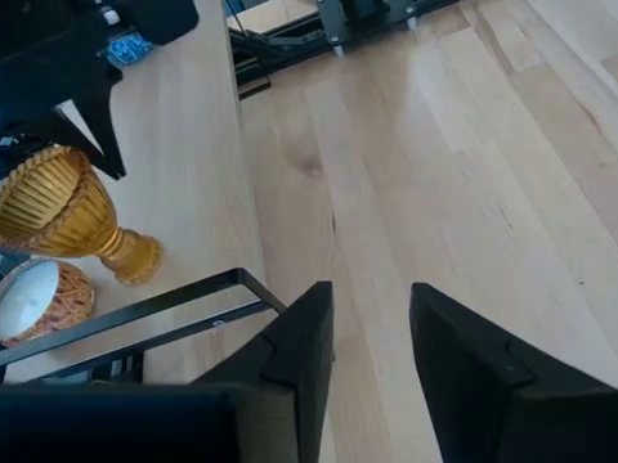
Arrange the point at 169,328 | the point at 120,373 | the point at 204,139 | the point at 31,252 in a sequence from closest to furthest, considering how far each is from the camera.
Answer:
the point at 31,252
the point at 169,328
the point at 204,139
the point at 120,373

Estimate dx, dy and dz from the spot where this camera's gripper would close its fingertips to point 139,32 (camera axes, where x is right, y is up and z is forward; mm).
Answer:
(-115, 133, 136)

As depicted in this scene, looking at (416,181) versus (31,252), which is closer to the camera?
(31,252)

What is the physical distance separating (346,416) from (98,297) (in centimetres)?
21.8

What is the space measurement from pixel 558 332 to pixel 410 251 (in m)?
0.145

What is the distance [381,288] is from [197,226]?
184 mm

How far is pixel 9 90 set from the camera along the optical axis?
197 mm

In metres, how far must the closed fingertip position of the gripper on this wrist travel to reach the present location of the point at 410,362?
0.274

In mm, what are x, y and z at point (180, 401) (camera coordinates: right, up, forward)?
(-10, -14, 35)

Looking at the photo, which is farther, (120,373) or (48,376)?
(120,373)

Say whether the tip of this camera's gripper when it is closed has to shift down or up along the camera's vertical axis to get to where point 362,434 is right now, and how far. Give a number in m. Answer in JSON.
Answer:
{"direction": "down", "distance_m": 0.149}

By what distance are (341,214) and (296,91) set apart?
22.1 cm

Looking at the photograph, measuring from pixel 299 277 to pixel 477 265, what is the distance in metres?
0.176

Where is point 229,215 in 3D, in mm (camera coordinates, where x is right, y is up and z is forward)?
(-57, 12, 306)

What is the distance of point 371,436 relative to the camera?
0.338 m

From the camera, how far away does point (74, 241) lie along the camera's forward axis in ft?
0.812

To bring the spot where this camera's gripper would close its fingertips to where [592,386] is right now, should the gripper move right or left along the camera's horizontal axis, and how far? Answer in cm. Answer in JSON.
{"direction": "right", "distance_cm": 2.2}

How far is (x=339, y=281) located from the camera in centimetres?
41.7

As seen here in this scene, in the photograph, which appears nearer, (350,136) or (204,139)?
(204,139)

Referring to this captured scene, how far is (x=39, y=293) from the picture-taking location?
0.284 metres

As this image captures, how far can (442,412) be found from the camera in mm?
82

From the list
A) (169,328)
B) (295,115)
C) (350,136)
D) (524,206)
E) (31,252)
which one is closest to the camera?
(31,252)

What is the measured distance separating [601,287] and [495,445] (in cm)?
34.8

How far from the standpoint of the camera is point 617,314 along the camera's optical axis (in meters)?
0.318

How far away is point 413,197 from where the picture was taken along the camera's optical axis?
434 millimetres

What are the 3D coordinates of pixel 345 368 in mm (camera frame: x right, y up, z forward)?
(34, -123, 372)

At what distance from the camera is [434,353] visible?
84 mm
